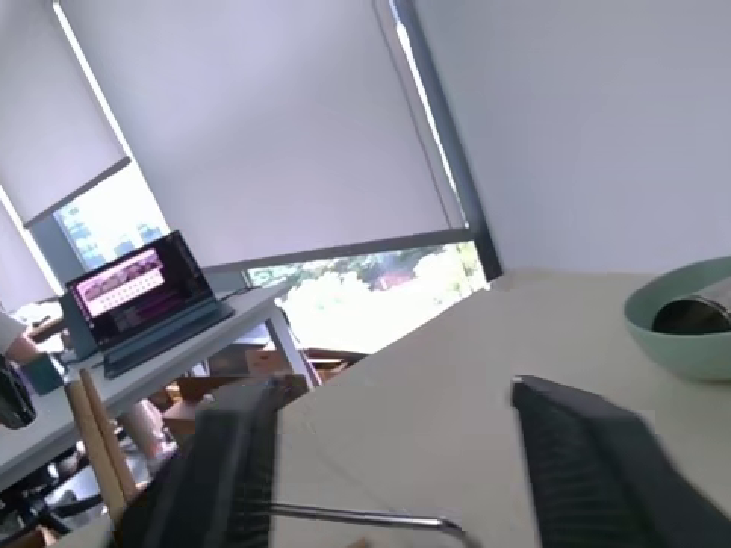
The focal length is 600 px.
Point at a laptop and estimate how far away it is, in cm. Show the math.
Position in the image: (150, 300)
Endpoints: (89, 331), (203, 274)
Size in pixels = sqrt((203 - 89)^2 + (331 - 274)^2) = 127 px
True size: about 29.0 cm
Depth = focal length * true size / size in pixels = 600 * 29.0 / 127 = 137.0 cm
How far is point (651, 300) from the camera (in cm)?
52.9
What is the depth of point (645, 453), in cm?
7.3
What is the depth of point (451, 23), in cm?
84.1
